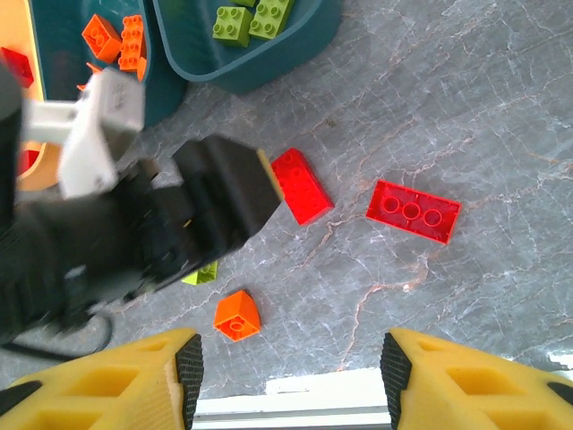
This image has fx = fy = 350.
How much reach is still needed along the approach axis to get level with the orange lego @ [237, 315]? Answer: 17.5 centimetres.
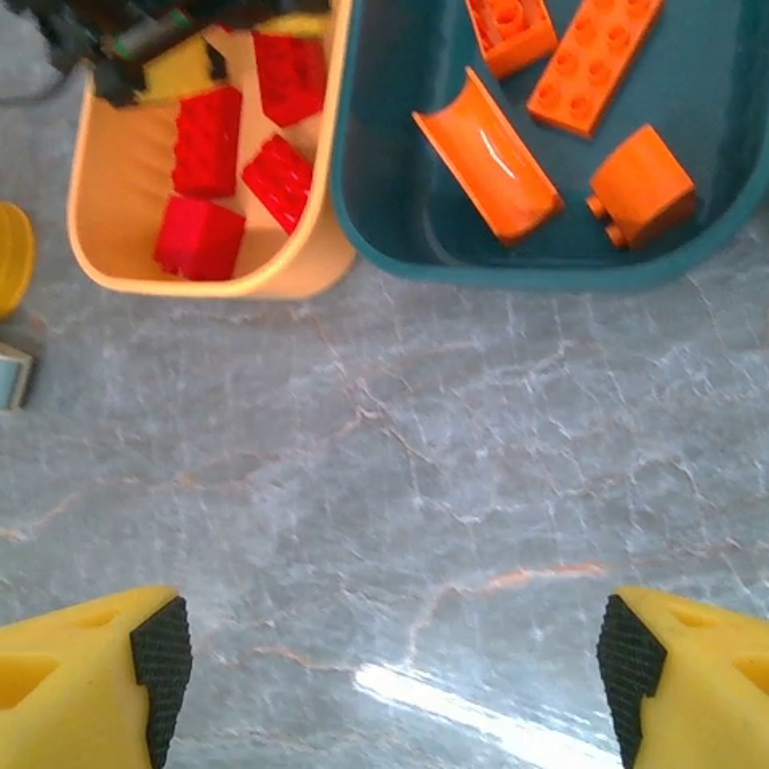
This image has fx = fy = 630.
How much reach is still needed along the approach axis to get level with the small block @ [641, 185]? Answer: 18.2 centimetres.
